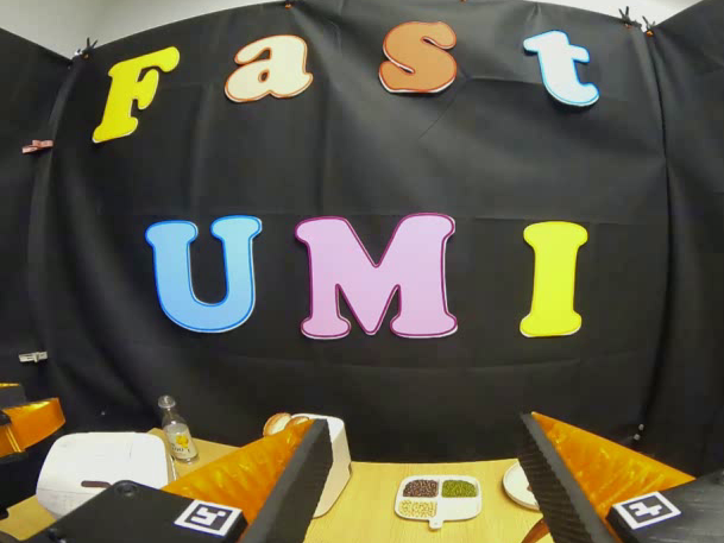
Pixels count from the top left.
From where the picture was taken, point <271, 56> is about 87 centimetres away.
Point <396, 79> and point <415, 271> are 55 centimetres apart.
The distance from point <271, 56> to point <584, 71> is 88 centimetres.
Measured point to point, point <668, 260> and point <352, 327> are 86 centimetres apart.
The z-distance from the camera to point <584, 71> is 79 centimetres.
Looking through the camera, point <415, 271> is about 84 centimetres away.
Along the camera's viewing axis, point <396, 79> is 85 centimetres out.
